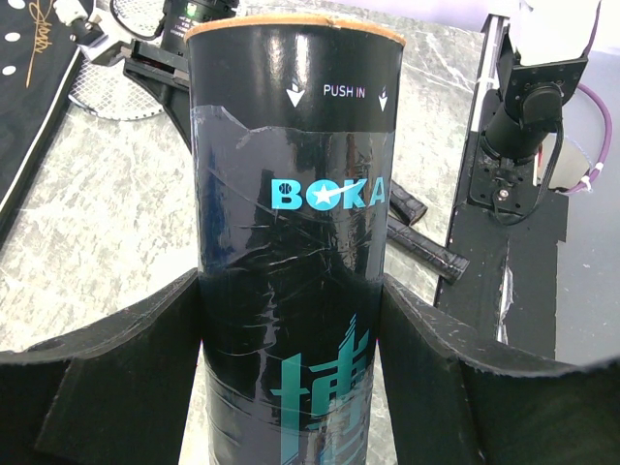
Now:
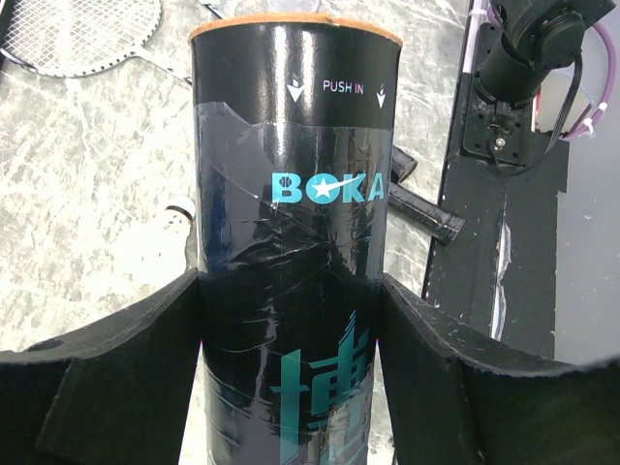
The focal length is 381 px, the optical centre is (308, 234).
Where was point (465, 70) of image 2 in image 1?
[473, 129]
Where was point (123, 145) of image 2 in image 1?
[165, 180]
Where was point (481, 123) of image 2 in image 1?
[487, 176]
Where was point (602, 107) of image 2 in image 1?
[598, 166]
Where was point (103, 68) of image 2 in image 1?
[153, 113]
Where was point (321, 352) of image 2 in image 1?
moved
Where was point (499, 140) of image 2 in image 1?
[502, 192]
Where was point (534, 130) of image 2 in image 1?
[535, 184]
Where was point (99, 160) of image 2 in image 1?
[142, 192]
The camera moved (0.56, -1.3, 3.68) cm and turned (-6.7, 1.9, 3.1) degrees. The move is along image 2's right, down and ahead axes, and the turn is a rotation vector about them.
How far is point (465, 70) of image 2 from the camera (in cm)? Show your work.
Match in image 1: (473, 129)
Lens distortion: small
Corrected for the turn = (473, 129) rotated by (6.7, -1.9, -3.1) degrees = (457, 72)
Disparity in x = 457 − 465 = -8 px, too small to triangulate
Depth by eye ≈ 44.8 cm
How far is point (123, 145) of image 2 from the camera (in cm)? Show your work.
Match in image 1: (165, 180)
Lens distortion: small
Corrected for the turn = (165, 180) rotated by (6.7, -1.9, -3.1) degrees = (143, 141)
Disparity in x = 143 − 123 = 20 px
Pixels from centre = 143 − 308 = -165 px
Depth = (focal length × move right − pixels from centre × move ahead) / disparity = (381 × 0.56 − (-165) × 3.68) / 20 = (213.36 − (-607.2)) / 20 = 820.56 / 20 = 41.0 cm
